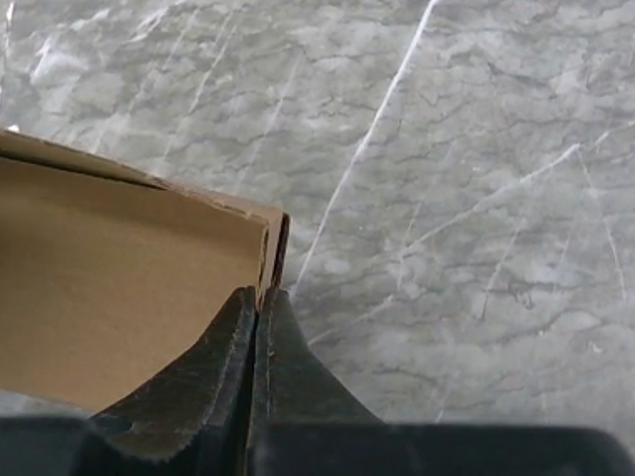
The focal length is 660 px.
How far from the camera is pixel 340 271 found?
10.89 inches

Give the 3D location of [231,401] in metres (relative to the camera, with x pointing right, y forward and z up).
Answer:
(-0.011, 0.085, -0.021)

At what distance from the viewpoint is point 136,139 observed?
0.918 ft

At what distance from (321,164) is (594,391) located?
0.15 meters

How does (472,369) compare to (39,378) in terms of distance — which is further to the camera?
(472,369)

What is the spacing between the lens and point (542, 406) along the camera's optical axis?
0.27 meters

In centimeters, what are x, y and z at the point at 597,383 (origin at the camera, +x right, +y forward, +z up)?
(11.5, 27.6, -6.0)

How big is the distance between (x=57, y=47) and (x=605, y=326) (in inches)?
10.43

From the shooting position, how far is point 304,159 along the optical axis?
0.928 ft

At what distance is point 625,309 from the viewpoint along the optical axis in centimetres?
28.1

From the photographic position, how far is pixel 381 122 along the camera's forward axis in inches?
11.31

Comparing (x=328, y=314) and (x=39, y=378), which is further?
(x=328, y=314)

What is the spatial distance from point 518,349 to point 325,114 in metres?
0.13

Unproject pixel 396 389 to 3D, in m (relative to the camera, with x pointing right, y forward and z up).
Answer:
(0.032, 0.271, -0.062)

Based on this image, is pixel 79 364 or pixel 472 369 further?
pixel 472 369

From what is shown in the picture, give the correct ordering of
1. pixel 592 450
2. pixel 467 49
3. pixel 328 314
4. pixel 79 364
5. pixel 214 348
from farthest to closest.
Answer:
pixel 467 49, pixel 328 314, pixel 79 364, pixel 214 348, pixel 592 450

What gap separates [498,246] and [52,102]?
20.2 cm

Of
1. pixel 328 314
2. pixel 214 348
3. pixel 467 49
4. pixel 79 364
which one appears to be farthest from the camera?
pixel 467 49

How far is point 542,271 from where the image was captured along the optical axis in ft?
0.92

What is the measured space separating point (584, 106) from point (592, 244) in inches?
2.43

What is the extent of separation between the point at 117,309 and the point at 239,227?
0.04 meters

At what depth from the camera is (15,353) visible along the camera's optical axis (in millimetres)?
173

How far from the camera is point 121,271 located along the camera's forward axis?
6.80 inches
